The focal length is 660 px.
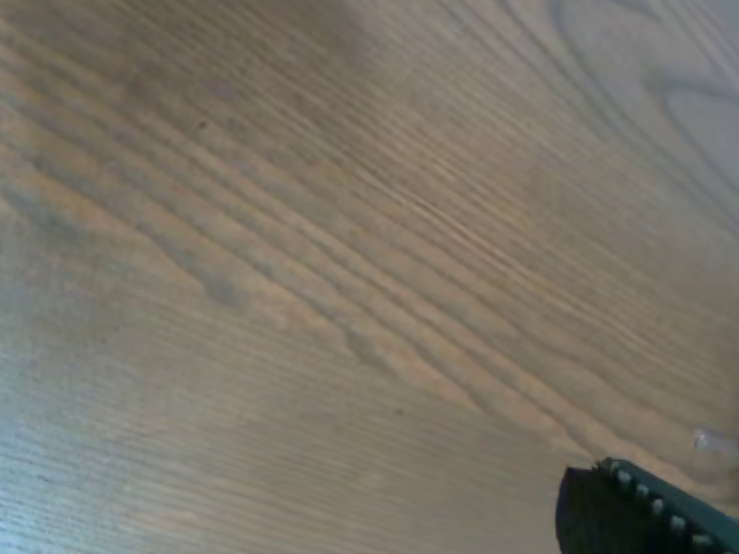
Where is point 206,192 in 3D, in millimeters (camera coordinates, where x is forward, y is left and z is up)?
(291, 75, 39)

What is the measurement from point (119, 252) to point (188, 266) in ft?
0.10

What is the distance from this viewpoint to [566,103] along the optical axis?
1.360 feet

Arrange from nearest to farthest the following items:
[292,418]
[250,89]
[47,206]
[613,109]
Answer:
1. [47,206]
2. [250,89]
3. [292,418]
4. [613,109]

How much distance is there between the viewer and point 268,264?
1.018 feet

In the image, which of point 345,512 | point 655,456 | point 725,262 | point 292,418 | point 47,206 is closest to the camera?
point 47,206

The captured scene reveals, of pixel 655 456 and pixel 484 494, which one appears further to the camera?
pixel 655 456

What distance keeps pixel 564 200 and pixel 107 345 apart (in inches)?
11.20

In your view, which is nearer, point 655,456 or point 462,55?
point 462,55

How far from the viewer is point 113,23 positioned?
0.862ft

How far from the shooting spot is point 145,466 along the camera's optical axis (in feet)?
0.93

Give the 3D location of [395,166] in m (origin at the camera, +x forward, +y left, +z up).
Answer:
(0.347, -0.013, 0.058)

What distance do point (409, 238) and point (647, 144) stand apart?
0.20m

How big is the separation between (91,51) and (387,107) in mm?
150

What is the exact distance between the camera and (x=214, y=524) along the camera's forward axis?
0.995ft

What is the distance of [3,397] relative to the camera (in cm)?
24.8

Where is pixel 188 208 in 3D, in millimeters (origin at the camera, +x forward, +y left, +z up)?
(286, 82, 31)

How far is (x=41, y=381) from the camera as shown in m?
0.26

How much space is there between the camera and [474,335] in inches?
15.16

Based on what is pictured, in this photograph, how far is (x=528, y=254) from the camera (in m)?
0.41

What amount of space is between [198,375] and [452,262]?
0.511ft

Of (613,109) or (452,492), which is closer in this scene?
(452,492)

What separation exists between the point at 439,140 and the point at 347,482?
0.619 feet
